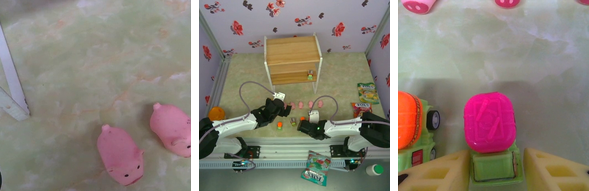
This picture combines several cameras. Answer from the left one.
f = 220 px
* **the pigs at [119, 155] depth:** 166 millimetres
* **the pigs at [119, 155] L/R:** right
